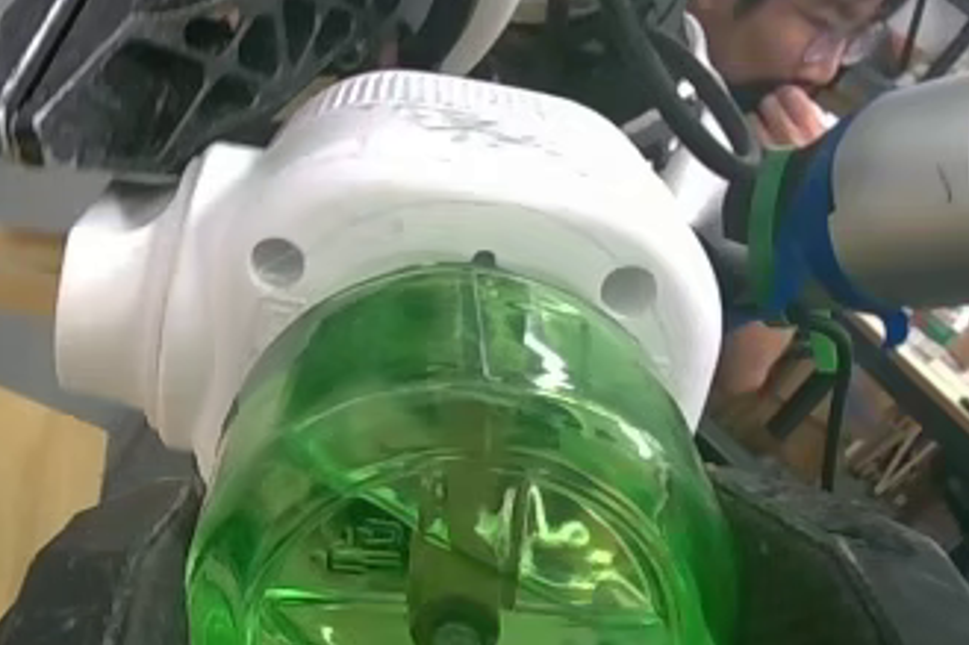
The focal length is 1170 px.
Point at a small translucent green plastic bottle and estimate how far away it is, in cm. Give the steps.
Location: (463, 569)
Opposite edges: (192, 552), (728, 552)
Apparent size = 728 − 192 = 536 px
Actual size ≈ 4.1 cm
Distance from the camera = focal length × actual size / apparent size = 1170 × 4.1 / 536 = 8.9 cm
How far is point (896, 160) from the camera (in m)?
0.319
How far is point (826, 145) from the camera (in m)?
0.344
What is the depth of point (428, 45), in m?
0.181
